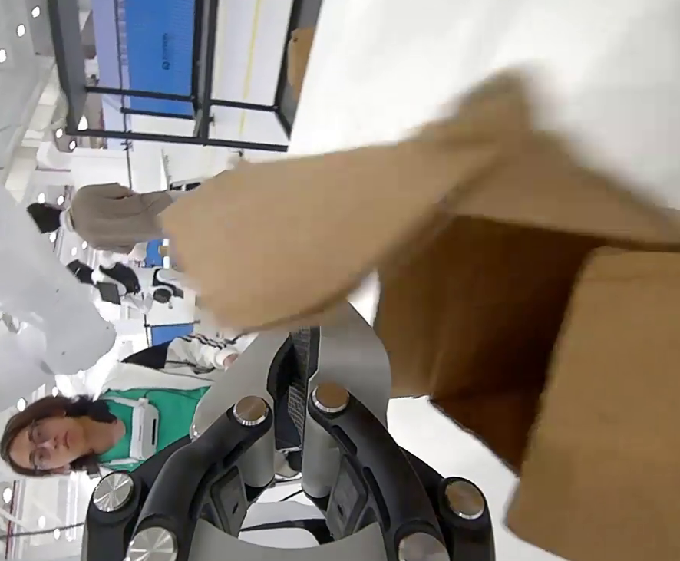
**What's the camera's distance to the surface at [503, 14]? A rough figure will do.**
~20 centimeters

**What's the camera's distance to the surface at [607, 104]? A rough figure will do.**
~16 centimeters

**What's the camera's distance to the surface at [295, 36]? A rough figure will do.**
~116 centimeters

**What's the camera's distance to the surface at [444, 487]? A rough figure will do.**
~7 centimeters

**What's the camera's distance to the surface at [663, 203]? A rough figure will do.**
~14 centimeters

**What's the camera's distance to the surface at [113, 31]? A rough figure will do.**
~295 centimeters

